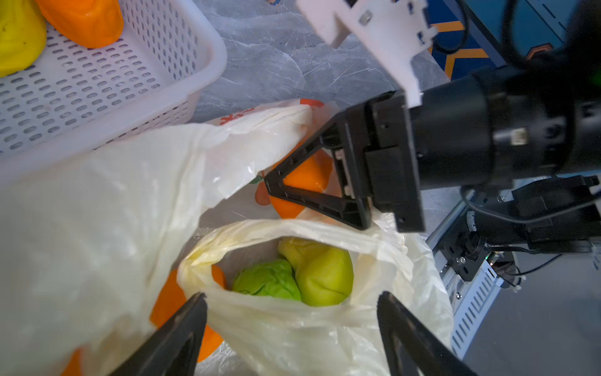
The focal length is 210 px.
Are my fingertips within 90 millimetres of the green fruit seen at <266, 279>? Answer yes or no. no
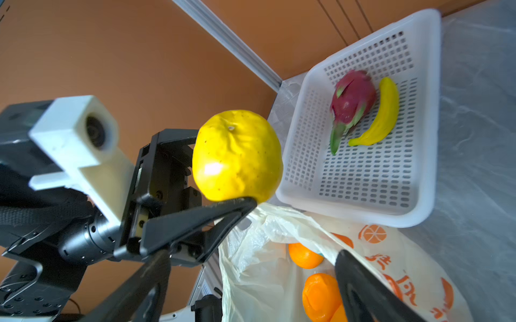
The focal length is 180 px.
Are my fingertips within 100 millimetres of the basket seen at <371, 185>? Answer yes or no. no
